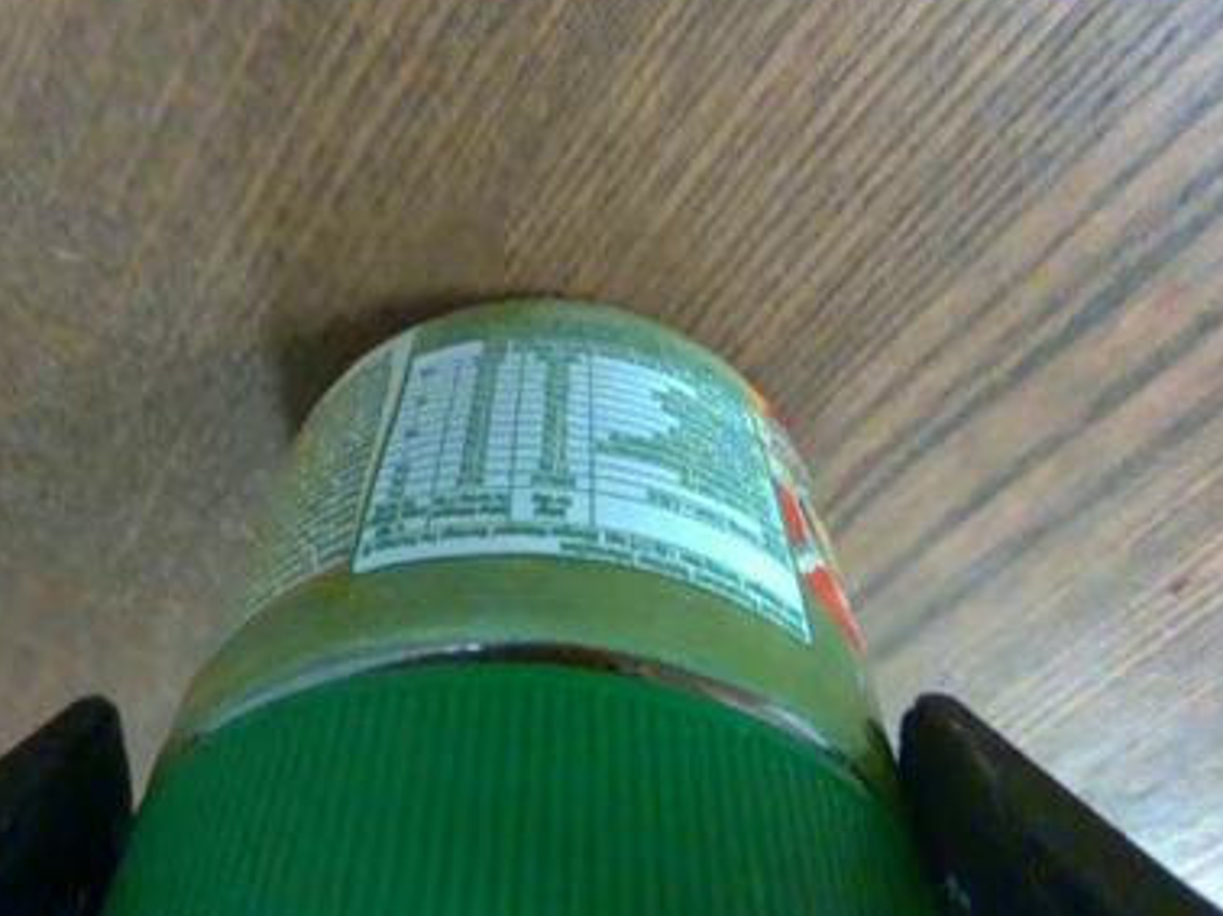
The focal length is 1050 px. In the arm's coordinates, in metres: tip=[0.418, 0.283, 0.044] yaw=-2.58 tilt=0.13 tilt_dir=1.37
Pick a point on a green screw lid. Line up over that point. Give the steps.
Green screw lid: at (506, 817)
Going straight down, the gripper lands at: (530, 460)
Offset right in the image ≈ 0.003 m
Offset up in the image ≈ 0.022 m (measured parallel to the ground, though from here the point appears below the landing spot)
Image right, in the arm's axes = (cos(yaw), sin(yaw)) = (cos(-2.58), sin(-2.58)) = (-0.846, -0.533)
Image up, in the arm's axes = (-sin(yaw), cos(yaw)) = (0.533, -0.846)
Move = offset right × image right + offset up × image up = 0.003 × (-0.846, -0.533) + 0.022 × (0.533, -0.846) = (0.009, -0.020) m
Target = tip + move = (0.418, 0.283) + (0.009, -0.020) = (0.427, 0.263) m
Length of the move = √(0.009² + (-0.020)²) = 0.022 m
Lined up before moving (within 0.02 m)? 0.022 ≥ 0.02, so no
